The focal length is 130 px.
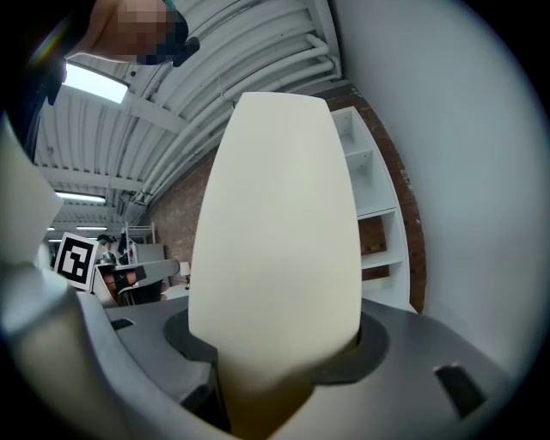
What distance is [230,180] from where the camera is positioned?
0.071 m

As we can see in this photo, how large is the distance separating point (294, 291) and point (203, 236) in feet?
0.175

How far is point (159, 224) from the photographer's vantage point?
7.302 ft

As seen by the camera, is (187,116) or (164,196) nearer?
(187,116)

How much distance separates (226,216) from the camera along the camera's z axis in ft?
0.215

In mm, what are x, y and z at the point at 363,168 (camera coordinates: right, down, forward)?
(604, -356, 746)

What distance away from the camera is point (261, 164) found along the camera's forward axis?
0.073 meters

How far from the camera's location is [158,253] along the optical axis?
190.2cm

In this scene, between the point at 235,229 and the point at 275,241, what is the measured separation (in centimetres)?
2.1

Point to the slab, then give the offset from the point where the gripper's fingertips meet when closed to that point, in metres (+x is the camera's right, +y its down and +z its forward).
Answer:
[278, 231], offset (0.008, -0.047, -0.043)

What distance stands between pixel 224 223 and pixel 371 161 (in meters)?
0.862

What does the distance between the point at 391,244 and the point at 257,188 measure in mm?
866

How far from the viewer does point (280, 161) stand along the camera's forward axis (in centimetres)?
7.3

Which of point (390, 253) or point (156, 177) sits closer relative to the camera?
point (390, 253)

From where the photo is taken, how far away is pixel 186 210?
5.630ft

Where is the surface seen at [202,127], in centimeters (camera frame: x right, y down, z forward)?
(-95.8, -122.5, 136.7)

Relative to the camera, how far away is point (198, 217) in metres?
1.569

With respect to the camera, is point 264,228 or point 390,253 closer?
point 264,228
